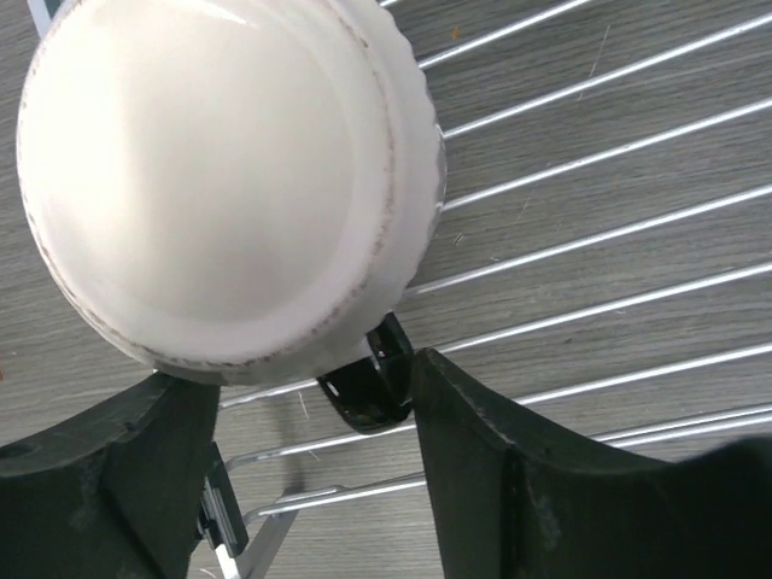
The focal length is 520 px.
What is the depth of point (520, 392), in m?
0.223
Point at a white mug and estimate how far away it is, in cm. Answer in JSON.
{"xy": [233, 144], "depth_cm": 9.1}
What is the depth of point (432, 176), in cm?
9.6
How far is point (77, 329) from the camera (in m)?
0.270
